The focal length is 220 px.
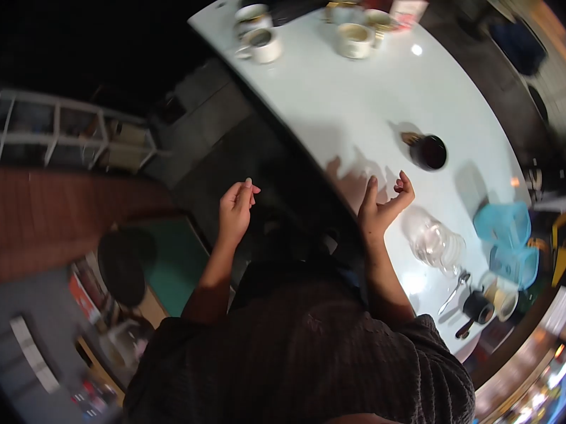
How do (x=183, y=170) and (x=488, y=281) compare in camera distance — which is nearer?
(x=488, y=281)

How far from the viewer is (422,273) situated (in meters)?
0.444

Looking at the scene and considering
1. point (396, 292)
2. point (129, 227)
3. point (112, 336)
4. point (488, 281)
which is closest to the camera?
point (396, 292)

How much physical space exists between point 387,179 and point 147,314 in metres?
1.012

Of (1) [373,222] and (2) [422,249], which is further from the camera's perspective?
(2) [422,249]

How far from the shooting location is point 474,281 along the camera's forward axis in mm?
411

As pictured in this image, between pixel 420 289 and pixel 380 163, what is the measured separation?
33.2 centimetres

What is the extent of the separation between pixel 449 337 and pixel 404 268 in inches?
12.53

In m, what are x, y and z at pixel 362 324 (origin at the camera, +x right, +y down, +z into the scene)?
(0.107, 0.152, 0.251)

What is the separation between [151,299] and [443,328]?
102.7 cm

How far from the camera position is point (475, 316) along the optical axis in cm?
38.9

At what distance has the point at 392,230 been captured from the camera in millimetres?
452

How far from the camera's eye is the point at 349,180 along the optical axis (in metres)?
0.462

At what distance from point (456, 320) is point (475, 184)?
0.394 metres

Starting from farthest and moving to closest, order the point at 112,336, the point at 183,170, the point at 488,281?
the point at 183,170, the point at 112,336, the point at 488,281

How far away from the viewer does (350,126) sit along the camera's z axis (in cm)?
45.3

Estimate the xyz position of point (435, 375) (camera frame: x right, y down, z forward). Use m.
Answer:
(0.174, 0.187, 0.147)

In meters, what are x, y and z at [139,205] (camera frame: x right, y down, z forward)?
(-0.826, -0.042, 1.059)

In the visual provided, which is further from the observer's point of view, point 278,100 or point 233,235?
point 278,100

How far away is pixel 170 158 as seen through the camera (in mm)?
1497

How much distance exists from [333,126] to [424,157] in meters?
0.218

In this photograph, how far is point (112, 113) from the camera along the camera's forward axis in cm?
101.3

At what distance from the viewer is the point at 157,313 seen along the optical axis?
2.317ft
